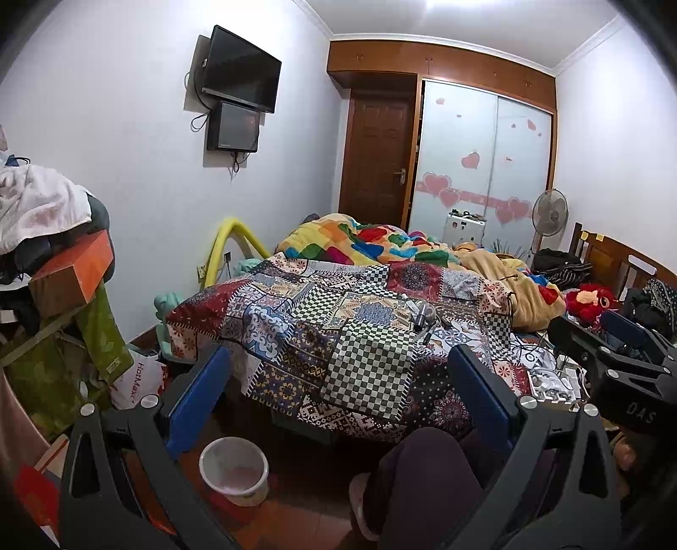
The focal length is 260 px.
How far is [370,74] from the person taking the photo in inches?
86.85

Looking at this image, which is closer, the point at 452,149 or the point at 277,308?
the point at 277,308

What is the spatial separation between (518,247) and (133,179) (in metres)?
3.161

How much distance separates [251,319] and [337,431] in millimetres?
348

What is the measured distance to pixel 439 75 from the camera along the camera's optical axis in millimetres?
1930

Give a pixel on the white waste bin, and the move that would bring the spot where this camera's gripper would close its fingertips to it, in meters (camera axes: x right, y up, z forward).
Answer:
[234, 469], offset (-0.332, -0.586, 0.466)

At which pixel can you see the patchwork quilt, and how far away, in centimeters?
[339, 335], 64.1 centimeters

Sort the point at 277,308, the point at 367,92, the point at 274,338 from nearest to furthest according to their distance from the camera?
the point at 274,338, the point at 277,308, the point at 367,92

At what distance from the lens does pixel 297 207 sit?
2.475m

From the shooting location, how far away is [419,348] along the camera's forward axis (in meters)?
0.611

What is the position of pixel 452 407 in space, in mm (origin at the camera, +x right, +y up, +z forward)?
(265, -316, 512)

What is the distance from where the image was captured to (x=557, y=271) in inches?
48.73

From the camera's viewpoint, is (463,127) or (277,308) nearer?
(277,308)

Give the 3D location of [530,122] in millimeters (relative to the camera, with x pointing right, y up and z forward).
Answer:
(1990, 1572, 1801)

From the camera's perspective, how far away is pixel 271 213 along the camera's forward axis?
2.057 meters

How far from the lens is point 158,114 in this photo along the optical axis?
0.831 meters

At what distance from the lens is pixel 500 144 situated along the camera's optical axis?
201.2cm

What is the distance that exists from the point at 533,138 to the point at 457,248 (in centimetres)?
174.6

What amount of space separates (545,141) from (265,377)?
3.106m
